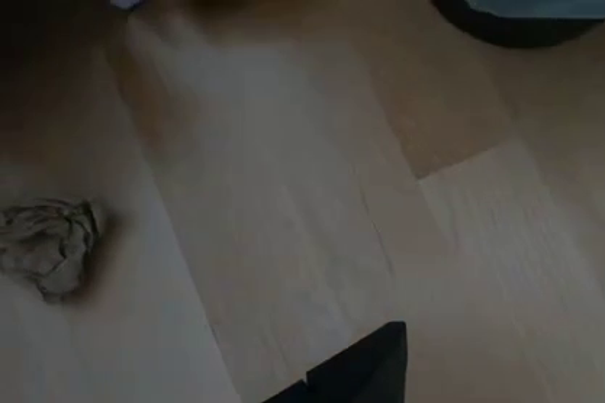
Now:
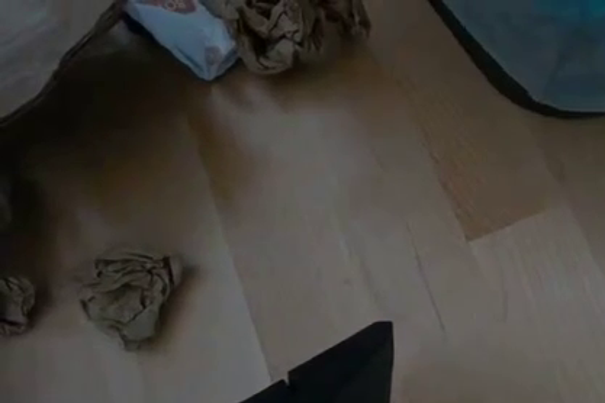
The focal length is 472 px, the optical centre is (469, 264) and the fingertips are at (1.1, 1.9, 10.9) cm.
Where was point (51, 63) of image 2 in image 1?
out of view
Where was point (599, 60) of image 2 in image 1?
out of view
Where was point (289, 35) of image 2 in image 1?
out of view
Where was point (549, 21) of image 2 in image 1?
out of view
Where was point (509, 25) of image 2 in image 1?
out of view
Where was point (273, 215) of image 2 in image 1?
[206, 156]
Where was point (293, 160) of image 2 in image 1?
[226, 97]
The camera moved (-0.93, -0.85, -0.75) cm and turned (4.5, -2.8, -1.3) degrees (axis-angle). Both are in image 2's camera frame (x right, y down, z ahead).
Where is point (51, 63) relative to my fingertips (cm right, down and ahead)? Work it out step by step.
Match in image 1: out of view, so can't triangulate
Depth by eye ≈ 16.0 cm
Right of the camera ≈ -14.4 cm
Down from the camera ≈ -6.9 cm
From the fingertips = (right, down, depth) - fingertips = (-14.4, -6.9, 16.0) - (1.1, 1.9, 10.9) = (-15.5, -8.8, 5.1) cm
Would closing now pinch that exact spot? no
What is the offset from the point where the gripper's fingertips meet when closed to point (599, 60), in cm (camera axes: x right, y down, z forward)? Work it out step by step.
Match in image 1: out of view, so can't triangulate
Depth by eye ≈ 10.8 cm
Right of the camera = (x - centre x) × depth / focal length = (599 - 469) × 10.8 / 472 = 3.0 cm
Down from the camera = (y - centre y) × depth / focal length = (60 - 264) × 10.8 / 472 = -4.7 cm
From the fingertips = (right, down, depth) - fingertips = (3.0, -4.7, 10.8) - (1.1, 1.9, 10.9) = (1.9, -6.6, -0.1) cm
Would closing now pinch that exact spot? no
